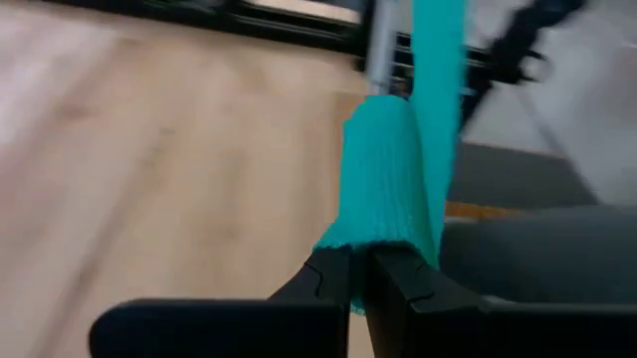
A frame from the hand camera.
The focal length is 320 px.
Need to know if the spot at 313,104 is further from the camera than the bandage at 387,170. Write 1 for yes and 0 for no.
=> 1
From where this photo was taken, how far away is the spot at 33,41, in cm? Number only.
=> 38.7
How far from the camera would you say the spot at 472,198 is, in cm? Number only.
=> 142.6
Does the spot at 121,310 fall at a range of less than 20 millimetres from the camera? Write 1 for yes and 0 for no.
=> 0
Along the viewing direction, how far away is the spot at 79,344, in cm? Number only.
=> 20.3
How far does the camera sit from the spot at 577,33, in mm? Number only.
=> 3215
